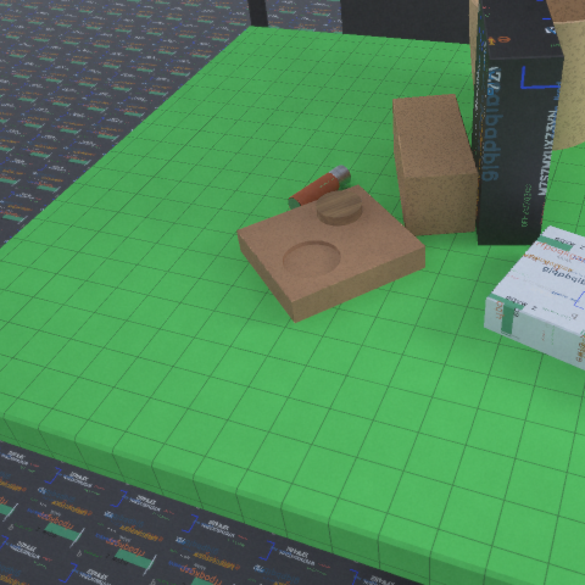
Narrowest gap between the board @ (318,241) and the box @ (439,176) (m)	0.006
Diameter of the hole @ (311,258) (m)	0.036
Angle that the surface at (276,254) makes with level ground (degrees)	1
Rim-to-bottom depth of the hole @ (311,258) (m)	0.003
